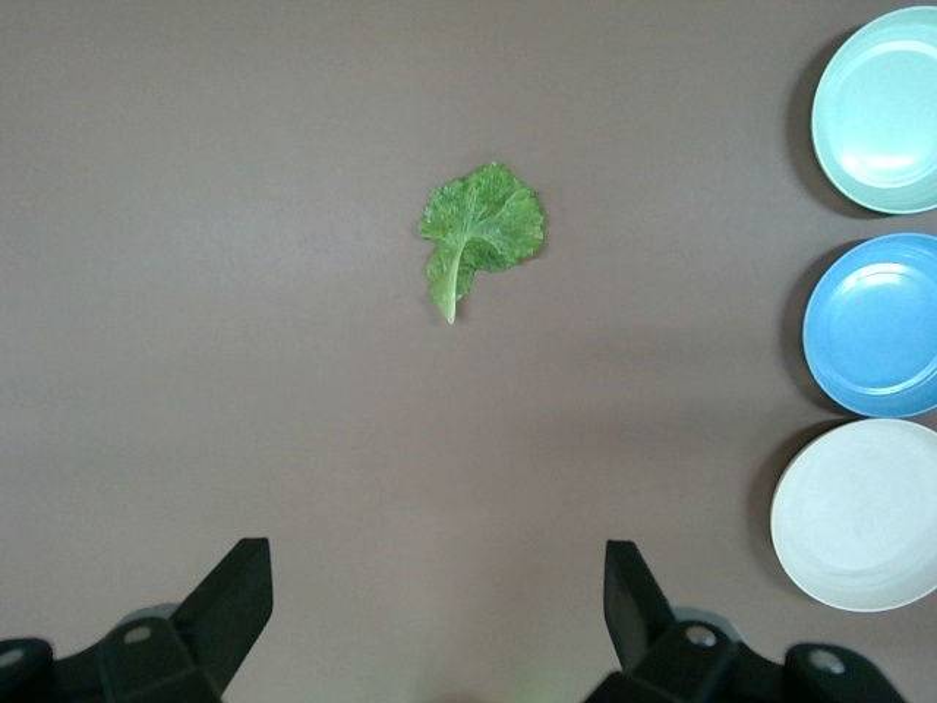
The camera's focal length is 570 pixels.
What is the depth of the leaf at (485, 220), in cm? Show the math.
True size: about 13.9 cm
Opposite edges: (426, 270), (526, 186)
Size in pixels = sqrt((526 - 426)^2 + (270 - 186)^2) = 131 px
Depth = focal length * true size / size in pixels = 570 * 13.9 / 131 = 60.5 cm
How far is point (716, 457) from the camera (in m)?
0.647
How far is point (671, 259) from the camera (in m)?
0.619
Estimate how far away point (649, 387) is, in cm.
63.8
